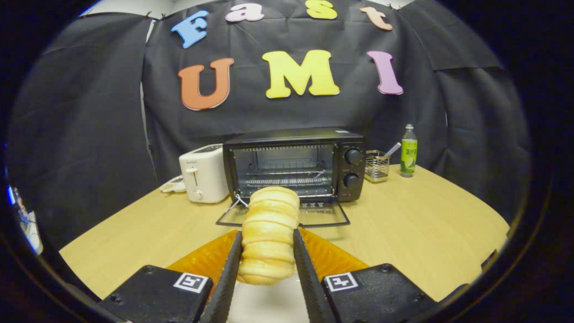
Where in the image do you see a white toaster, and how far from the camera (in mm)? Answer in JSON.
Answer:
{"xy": [202, 175], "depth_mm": 436}

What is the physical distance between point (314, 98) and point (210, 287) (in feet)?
2.728

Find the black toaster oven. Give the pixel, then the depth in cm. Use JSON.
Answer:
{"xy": [295, 163], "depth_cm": 60.9}

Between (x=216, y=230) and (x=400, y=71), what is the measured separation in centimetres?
115.7

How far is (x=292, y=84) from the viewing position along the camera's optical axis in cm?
76.8

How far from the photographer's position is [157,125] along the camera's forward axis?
77.1 centimetres

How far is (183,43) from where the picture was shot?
70.6 centimetres

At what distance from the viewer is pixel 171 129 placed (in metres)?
0.769

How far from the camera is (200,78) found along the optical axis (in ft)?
2.448

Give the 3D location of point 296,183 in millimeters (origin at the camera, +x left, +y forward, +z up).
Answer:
(-27, 487, -70)

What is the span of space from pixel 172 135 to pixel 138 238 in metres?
0.675

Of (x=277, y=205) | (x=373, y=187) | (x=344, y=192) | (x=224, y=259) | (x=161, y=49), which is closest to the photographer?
(x=224, y=259)

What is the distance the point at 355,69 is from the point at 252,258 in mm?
965

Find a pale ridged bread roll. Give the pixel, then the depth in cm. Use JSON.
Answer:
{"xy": [269, 230], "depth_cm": 12.7}

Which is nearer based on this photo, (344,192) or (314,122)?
(344,192)

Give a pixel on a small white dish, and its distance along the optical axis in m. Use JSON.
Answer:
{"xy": [172, 185], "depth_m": 0.567}

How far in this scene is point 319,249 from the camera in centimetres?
10.8

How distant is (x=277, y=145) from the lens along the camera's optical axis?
388 millimetres

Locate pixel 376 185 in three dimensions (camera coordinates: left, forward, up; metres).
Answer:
(-0.292, 0.527, -0.086)

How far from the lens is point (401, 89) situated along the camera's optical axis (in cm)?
73.0

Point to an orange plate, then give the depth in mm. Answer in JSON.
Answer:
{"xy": [204, 260], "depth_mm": 84}

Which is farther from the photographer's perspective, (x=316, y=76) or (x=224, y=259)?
(x=316, y=76)

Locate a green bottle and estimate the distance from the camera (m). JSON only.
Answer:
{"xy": [409, 151], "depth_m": 0.531}
